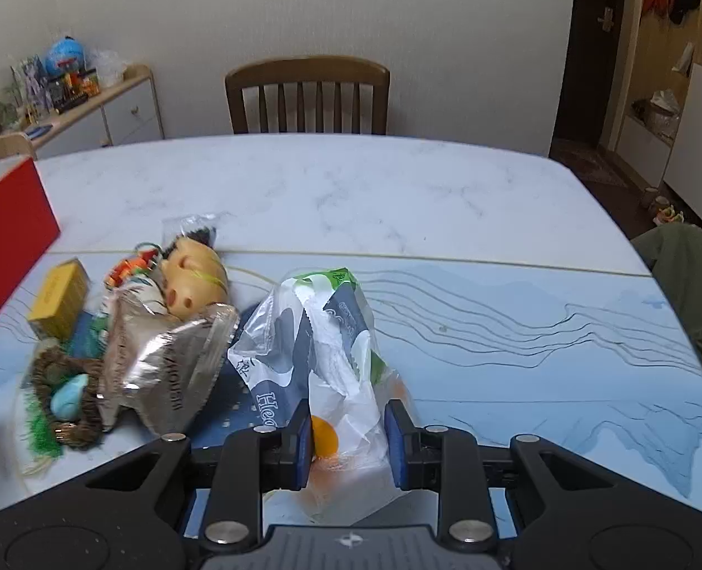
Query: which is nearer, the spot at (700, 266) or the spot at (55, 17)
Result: the spot at (700, 266)
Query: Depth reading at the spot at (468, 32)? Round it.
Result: about 100 cm
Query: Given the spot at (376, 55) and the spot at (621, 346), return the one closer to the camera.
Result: the spot at (621, 346)
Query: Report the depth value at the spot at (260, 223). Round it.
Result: about 40 cm
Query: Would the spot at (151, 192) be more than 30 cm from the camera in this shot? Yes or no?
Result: yes
